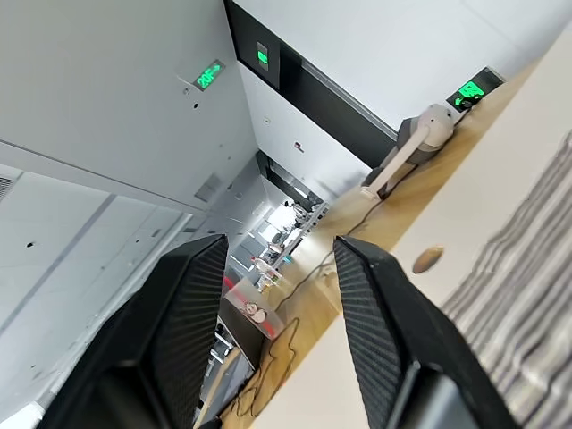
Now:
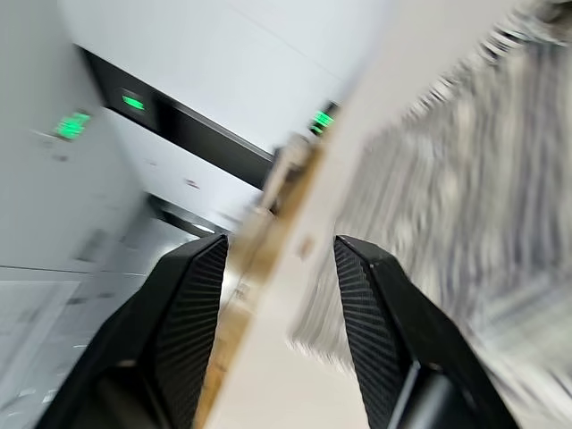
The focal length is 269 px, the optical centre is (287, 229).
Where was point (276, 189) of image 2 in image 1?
[393, 170]
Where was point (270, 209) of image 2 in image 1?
[377, 191]
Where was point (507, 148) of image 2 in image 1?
out of view
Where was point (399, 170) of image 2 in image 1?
out of view
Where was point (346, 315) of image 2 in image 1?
on the gripper
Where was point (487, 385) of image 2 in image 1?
on the gripper
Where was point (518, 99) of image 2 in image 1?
out of view
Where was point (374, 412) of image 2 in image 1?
on the gripper
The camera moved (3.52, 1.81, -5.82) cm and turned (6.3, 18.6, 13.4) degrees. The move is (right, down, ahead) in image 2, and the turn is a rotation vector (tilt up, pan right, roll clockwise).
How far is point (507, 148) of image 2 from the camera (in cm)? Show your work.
In image 1: out of view, so can't triangulate
Estimated depth ≈ 16.7 cm
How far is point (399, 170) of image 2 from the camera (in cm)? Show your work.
In image 1: out of view, so can't triangulate
Estimated depth ≈ 27.4 cm
